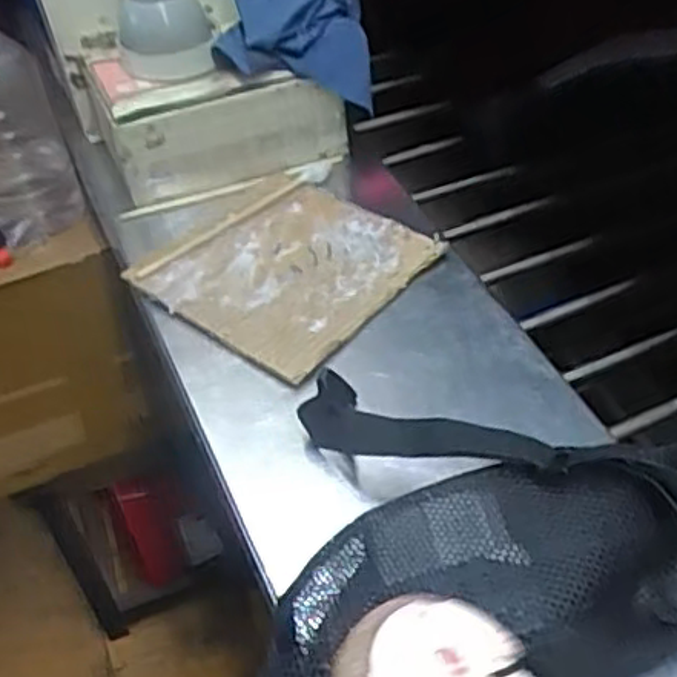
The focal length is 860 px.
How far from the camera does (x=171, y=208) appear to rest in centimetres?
74.4

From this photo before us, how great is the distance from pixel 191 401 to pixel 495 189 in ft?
1.21

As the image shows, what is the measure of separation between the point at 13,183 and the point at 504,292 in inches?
18.62

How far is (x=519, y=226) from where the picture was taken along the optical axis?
2.551 ft

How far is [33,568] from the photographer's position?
1.40m

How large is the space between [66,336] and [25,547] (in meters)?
0.67

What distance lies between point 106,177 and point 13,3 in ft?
0.93

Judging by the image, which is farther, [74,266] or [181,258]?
[74,266]

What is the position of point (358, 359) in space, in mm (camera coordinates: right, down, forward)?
(15, 15, 606)

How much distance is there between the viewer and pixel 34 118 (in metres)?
0.86

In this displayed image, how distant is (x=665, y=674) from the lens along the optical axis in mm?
439

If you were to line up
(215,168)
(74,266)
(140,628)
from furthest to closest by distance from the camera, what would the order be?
(140,628), (74,266), (215,168)

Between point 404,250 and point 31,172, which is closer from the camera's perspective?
point 404,250

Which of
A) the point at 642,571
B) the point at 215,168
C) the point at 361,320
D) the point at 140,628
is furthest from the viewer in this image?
the point at 140,628

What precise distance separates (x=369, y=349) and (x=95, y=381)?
426 millimetres

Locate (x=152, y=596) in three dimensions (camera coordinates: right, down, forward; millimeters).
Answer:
(-275, 386, 1317)

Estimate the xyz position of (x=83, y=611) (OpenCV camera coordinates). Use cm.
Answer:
(-38.6, 41.8, 135.6)

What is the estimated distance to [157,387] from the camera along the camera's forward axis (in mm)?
987

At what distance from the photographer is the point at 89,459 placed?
1.01 metres

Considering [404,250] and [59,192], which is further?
[59,192]

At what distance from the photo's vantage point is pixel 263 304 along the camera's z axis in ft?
2.11

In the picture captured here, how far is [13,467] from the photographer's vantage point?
983 millimetres

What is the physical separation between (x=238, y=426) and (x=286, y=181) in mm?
259
